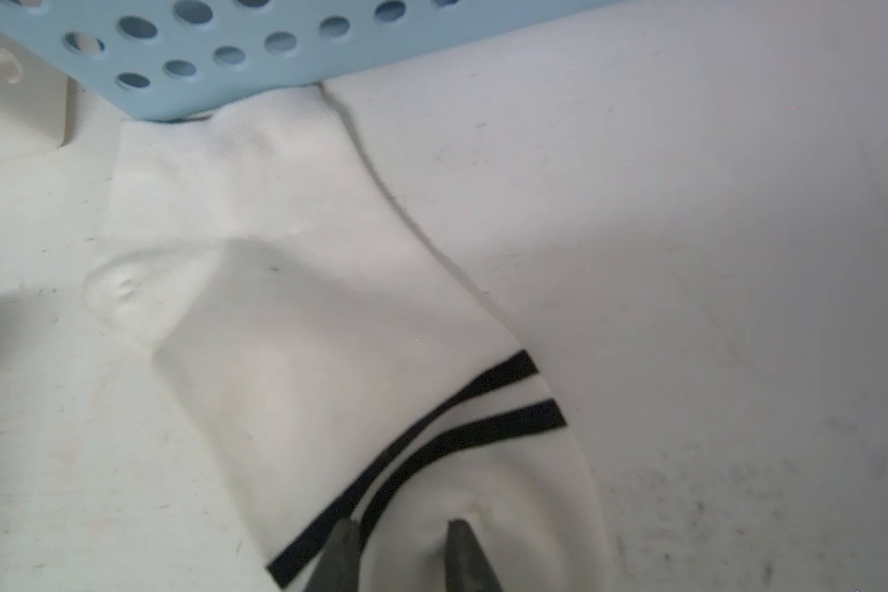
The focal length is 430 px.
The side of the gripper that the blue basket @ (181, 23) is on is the left.
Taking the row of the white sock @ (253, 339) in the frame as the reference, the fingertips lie below it.
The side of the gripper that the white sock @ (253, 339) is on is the left.
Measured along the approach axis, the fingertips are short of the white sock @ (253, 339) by 4.2 cm.
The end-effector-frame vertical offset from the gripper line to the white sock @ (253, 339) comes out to 2.4 cm up.
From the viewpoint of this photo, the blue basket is 10.1 cm away.
